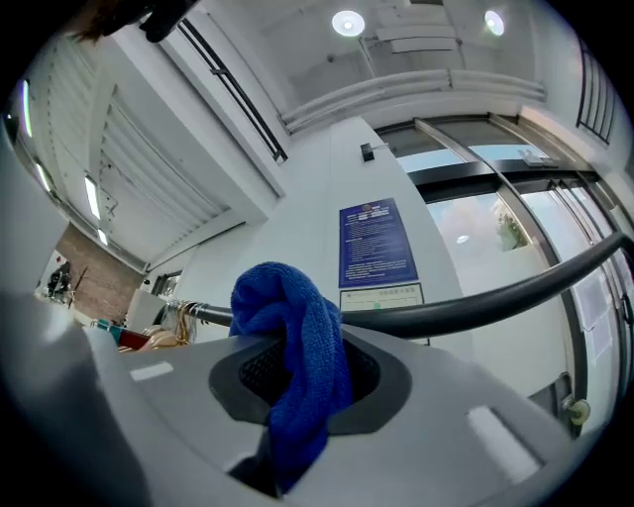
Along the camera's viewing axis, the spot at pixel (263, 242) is 1005 millimeters out.
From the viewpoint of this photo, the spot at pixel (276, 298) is 84 millimeters away.
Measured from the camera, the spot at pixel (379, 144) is 1080 millimeters away.
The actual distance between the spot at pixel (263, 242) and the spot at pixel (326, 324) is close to 1013 millimeters.
